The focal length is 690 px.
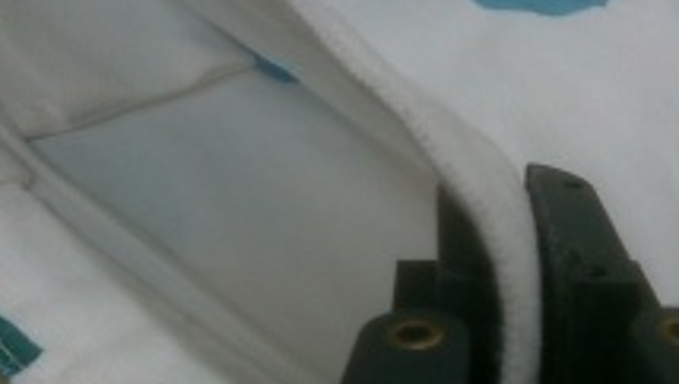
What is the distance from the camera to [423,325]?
0.073 metres

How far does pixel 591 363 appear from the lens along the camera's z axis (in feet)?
0.245

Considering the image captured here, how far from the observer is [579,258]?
0.079 meters

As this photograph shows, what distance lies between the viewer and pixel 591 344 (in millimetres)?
75
